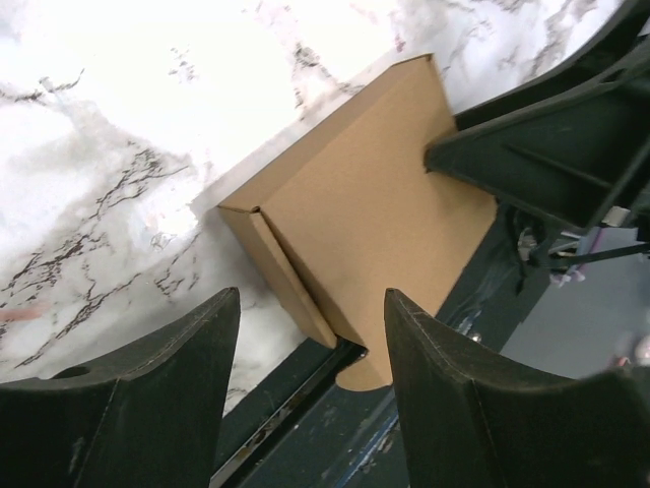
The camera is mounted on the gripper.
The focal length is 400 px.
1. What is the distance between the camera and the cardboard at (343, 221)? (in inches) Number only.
6.7
